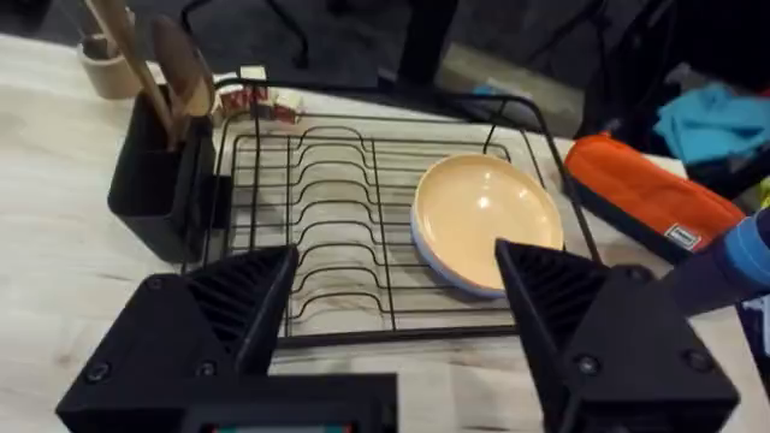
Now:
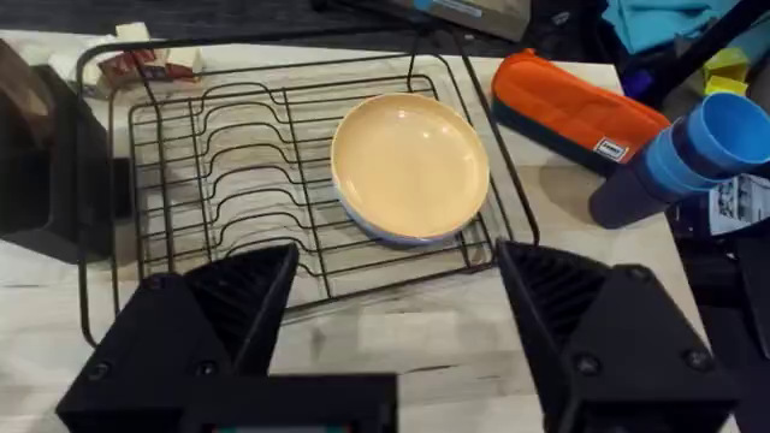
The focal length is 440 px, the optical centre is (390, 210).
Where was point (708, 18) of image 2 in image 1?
[762, 141]
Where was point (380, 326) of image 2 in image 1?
[440, 375]
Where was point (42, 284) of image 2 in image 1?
[132, 277]
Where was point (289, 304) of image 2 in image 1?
[354, 336]
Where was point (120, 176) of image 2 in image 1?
[222, 191]
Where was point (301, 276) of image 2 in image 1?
[370, 312]
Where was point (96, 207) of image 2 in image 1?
[202, 211]
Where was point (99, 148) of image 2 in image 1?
[210, 163]
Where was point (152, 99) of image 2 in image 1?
[256, 131]
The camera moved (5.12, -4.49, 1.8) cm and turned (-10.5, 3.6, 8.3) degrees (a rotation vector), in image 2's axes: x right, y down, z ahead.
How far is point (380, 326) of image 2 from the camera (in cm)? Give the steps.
In image 1: (440, 375)
Lens distortion: small
With the camera's turn undone = (440, 375) rotated by (10.5, -3.6, -8.3) degrees = (427, 281)
Disparity in x = 427 - 380 = 47 px
Pixels from centre = 427 - 390 = 37 px
Depth = (focal length × move right - pixels from centre × move ahead) / disparity = (440 × 5.12 - 37 × 1.8) / 47 = (2252.8 - 66.6) / 47 = 2186.2 / 47 = 46.5 cm
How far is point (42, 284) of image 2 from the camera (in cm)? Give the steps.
In image 1: (132, 277)
Lens distortion: small
With the camera's turn undone = (132, 277) rotated by (10.5, -3.6, -8.3) degrees = (106, 236)
Disparity in x = 106 - 42 = 64 px
Pixels from centre = 106 - 390 = -284 px
Depth = (focal length × move right - pixels from centre × move ahead) / disparity = (440 × 5.12 - (-284) × 1.8) / 64 = (2252.8 - (-511.2)) / 64 = 2764 / 64 = 43.2 cm
